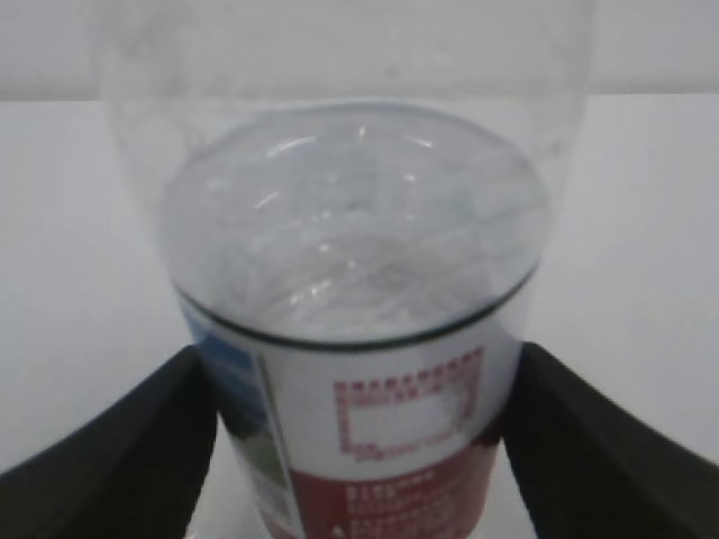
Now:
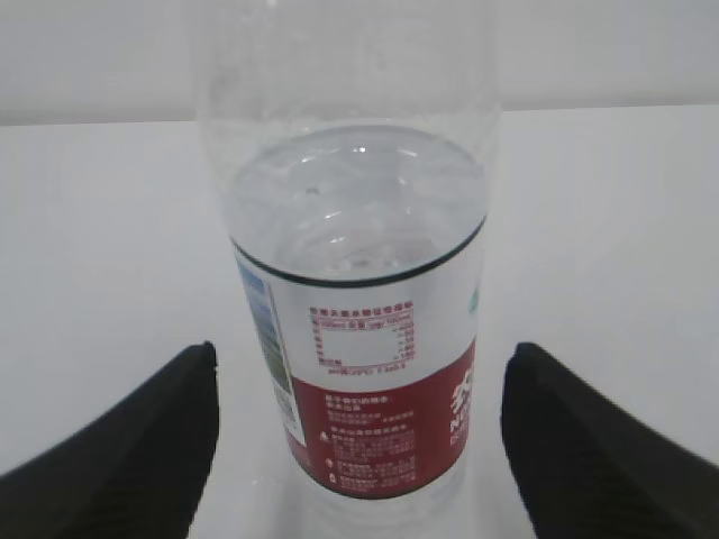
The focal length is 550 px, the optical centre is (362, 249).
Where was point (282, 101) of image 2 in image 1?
[247, 79]
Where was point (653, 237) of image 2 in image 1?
[663, 240]
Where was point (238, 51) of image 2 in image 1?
[195, 20]
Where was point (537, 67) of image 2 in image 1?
[531, 47]
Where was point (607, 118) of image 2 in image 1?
[606, 104]
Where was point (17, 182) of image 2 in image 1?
out of view
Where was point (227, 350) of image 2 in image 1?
hidden
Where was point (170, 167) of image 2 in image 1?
[115, 152]
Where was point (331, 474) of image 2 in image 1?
out of view
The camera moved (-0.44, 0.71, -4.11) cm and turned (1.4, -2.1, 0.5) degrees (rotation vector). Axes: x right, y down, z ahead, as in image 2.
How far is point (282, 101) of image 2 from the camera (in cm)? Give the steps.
Match in image 1: (247, 79)
Lens distortion: small
With the camera's turn undone = (247, 79) rotated by (-1.4, 2.1, -0.5) degrees = (267, 96)
Shift in x = 267 - 282 = -15 px
Pixels from centre = 267 - 362 = -95 px
Depth = (focal length * move right - pixels from centre * move ahead) / shift = (550 * (-0.44) - (-95) * (-4.11)) / (-15) = (-242 - 390.45) / (-15) = -632.45 / (-15) = 42.2 cm
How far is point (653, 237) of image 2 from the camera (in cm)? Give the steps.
Match in image 1: (663, 240)
Lens distortion: small
With the camera's turn undone = (663, 240) rotated by (-1.4, 2.1, -0.5) degrees = (690, 251)
Shift in x = 690 - 653 = 37 px
Pixels from centre = 690 - 362 = 328 px
Depth = (focal length * move right - pixels from centre * move ahead) / shift = (550 * (-0.44) - 328 * (-4.11)) / 37 = (-242 - (-1348.08)) / 37 = 1106.08 / 37 = 29.9 cm
